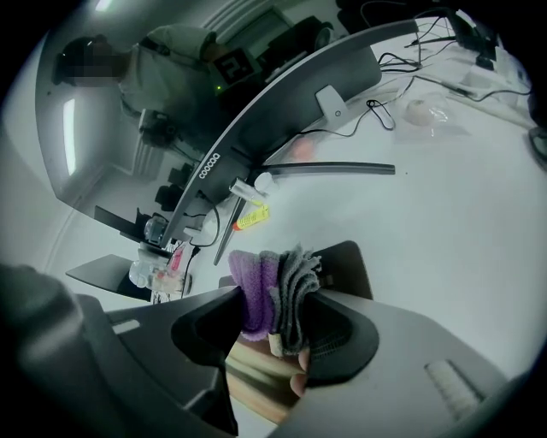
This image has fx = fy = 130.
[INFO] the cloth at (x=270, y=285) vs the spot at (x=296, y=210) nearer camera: cloth at (x=270, y=285)
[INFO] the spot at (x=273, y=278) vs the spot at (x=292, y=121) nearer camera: spot at (x=273, y=278)
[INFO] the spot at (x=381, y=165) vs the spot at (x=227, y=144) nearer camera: spot at (x=381, y=165)
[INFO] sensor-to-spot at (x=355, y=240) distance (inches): 4
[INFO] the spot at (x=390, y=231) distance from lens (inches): 3
